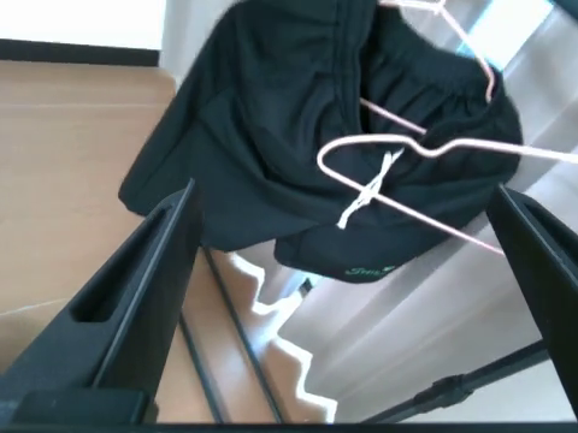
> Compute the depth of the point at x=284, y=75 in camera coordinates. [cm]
Around 46.1 cm.
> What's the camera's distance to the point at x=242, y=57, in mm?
Around 465 mm.
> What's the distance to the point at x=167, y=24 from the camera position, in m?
Around 1.753 m.
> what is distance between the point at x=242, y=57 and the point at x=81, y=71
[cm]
Around 159.4 cm.
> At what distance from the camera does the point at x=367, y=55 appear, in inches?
Around 17.7 in.
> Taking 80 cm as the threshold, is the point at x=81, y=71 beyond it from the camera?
Yes.
